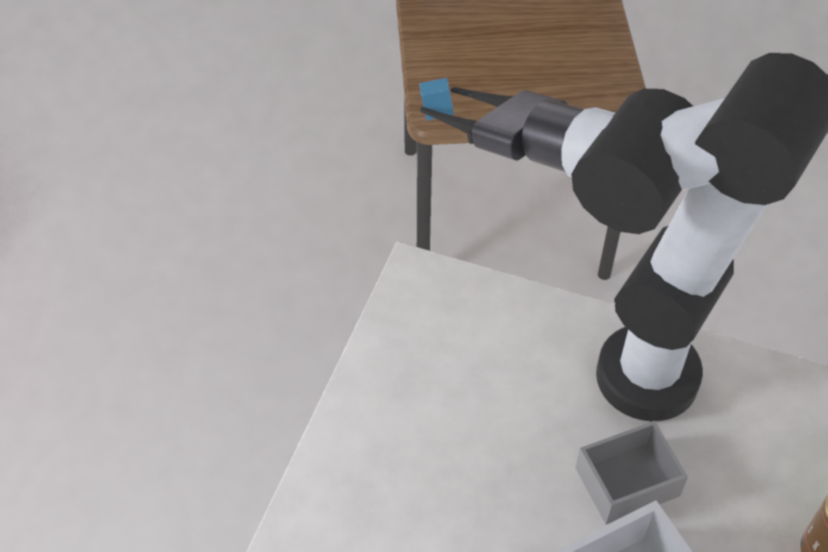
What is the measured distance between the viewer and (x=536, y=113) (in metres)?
1.198

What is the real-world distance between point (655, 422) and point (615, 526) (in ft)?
0.533

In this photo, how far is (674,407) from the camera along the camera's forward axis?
4.657ft

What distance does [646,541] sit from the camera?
1340 millimetres

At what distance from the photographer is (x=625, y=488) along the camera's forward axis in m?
1.384

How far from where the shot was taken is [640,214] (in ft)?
3.660

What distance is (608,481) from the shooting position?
54.70 inches

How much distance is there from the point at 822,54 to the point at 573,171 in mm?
1969

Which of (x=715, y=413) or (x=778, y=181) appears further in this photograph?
(x=715, y=413)

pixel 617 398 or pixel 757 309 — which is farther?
pixel 757 309

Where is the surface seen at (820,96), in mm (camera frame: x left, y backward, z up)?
(-371, -1066, 164)

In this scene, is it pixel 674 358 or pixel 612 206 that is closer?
pixel 612 206

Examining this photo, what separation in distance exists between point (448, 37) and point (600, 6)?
1.013 feet

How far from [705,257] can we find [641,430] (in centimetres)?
26.9

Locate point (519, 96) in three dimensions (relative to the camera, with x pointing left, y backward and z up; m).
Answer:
(-0.115, -1.266, 0.195)

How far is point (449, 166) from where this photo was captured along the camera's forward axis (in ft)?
8.610

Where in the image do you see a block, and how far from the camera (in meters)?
(436, 97), 1.315 meters

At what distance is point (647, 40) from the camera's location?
288.2 cm
